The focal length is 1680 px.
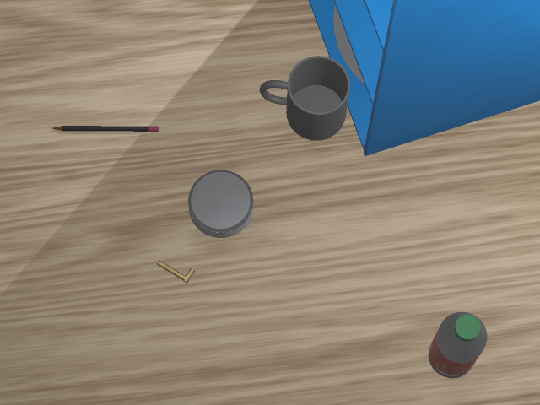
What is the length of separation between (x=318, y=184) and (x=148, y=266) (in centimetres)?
24.9

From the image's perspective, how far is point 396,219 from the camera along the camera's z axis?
7.268 feet

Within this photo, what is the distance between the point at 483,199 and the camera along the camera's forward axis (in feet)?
7.296

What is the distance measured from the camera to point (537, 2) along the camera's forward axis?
6.193 ft

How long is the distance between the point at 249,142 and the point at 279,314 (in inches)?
9.36

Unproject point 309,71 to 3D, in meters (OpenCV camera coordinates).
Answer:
(0.051, -0.172, 2.208)

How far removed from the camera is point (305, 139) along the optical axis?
7.367ft

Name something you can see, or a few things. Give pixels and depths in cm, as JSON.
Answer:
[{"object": "bottle", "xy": [457, 344], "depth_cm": 202.1}, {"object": "hex key", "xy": [176, 272], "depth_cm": 218.6}]

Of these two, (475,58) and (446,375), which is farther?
(446,375)

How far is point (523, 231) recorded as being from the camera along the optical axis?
87.08 inches

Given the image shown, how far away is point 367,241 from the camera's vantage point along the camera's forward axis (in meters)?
2.206

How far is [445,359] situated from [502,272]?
0.187 metres

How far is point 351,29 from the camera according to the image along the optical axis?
6.855ft

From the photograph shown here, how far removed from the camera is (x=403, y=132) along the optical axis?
86.30 inches

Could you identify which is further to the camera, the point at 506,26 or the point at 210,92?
the point at 210,92

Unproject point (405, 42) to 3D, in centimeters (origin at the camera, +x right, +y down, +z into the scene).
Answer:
(15.0, -17.7, 186.8)

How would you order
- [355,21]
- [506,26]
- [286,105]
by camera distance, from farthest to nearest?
[286,105]
[355,21]
[506,26]

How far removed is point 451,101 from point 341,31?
0.696 ft
